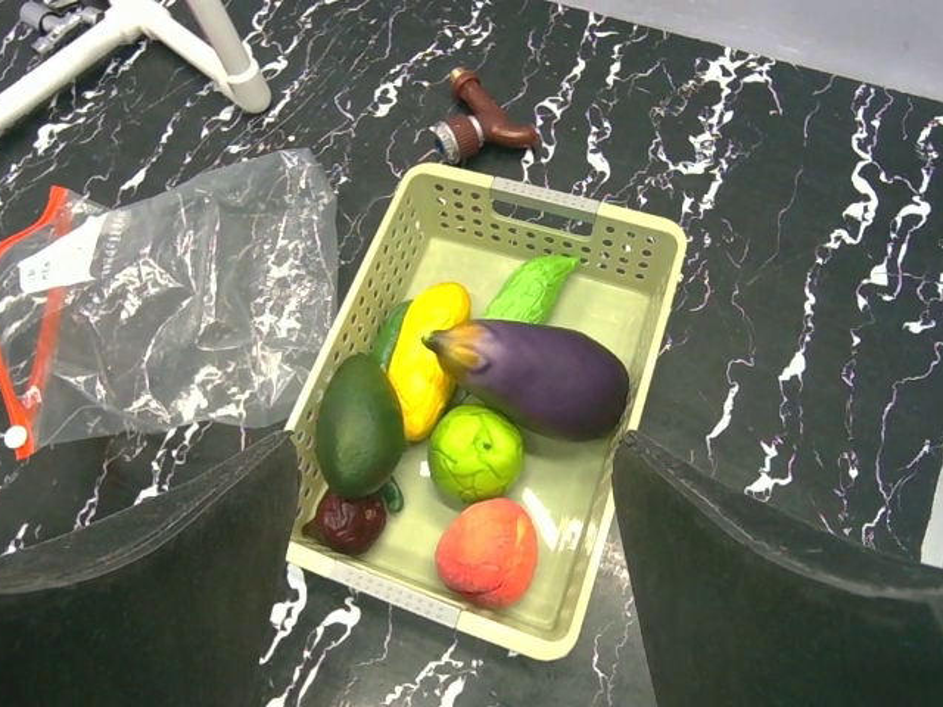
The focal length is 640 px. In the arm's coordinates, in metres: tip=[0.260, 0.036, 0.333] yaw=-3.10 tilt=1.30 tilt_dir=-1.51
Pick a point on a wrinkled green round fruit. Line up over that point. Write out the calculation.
Wrinkled green round fruit: pixel (476, 438)
Where the gripper would land: (494, 568)
Error right in the image ≈ -0.009 m
Error up in the image ≈ 0.080 m
Image right, in the arm's axes = (cos(yaw), sin(yaw)) = (cos(-3.10), sin(-3.10)) = (-0.999, -0.042)
Image up, in the arm's axes = (-sin(yaw), cos(yaw)) = (0.042, -0.999)
Move = error right × image right + error up × image up = -0.009 × (-0.999, -0.042) + 0.080 × (0.042, -0.999) = (0.012, -0.080) m
Goal = tip + move = (0.260, 0.036) + (0.012, -0.080) = (0.272, -0.044) m
Length of the move = √(0.012² + (-0.080)²) = 0.081 m
Lined up to begin with (within 0.02 m)? 0.081 ≥ 0.02, so no
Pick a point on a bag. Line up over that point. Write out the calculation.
Bag: pixel (155, 308)
Where the gripper would land: (494, 568)
Error right in the image ≈ -0.239 m
Error up in the image ≈ 0.183 m
Image right, in the arm's axes = (cos(yaw), sin(yaw)) = (cos(-3.10), sin(-3.10)) = (-0.999, -0.042)
Image up, in the arm's axes = (-sin(yaw), cos(yaw)) = (0.042, -0.999)
Move = error right × image right + error up × image up = -0.239 × (-0.999, -0.042) + 0.183 × (0.042, -0.999) = (0.246, -0.173) m
Goal = tip + move = (0.260, 0.036) + (0.246, -0.173) = (0.506, -0.137) m
Length of the move = √(0.246² + (-0.173)²) = 0.301 m
Lined up to begin with (within 0.02 m)? 0.301 ≥ 0.02, so no
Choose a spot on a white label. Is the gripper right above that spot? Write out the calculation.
White label: pixel (50, 268)
Where the gripper would land: (494, 568)
Error right in the image ≈ -0.312 m
Error up in the image ≈ 0.210 m
Image right, in the arm's axes = (cos(yaw), sin(yaw)) = (cos(-3.10), sin(-3.10)) = (-0.999, -0.042)
Image up, in the arm's axes = (-sin(yaw), cos(yaw)) = (0.042, -0.999)
Move = error right × image right + error up × image up = -0.312 × (-0.999, -0.042) + 0.210 × (0.042, -0.999) = (0.321, -0.197) m
Goal = tip + move = (0.260, 0.036) + (0.321, -0.197) = (0.581, -0.161) m
Length of the move = √(0.321² + (-0.197)²) = 0.377 m
Lined up (within 0.02 m)? 0.377 ≥ 0.02, so no
